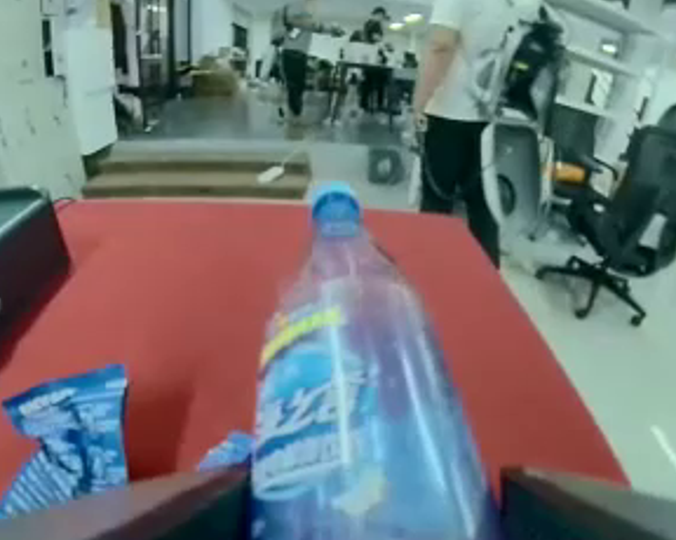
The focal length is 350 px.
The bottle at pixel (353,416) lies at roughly 7 centimeters from the camera.
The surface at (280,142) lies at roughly 303 centimeters from the camera.
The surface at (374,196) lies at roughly 276 centimeters from the camera.
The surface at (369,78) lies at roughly 417 centimeters from the camera.
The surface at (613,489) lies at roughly 5 centimeters from the camera.
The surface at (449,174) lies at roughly 137 centimeters from the camera.
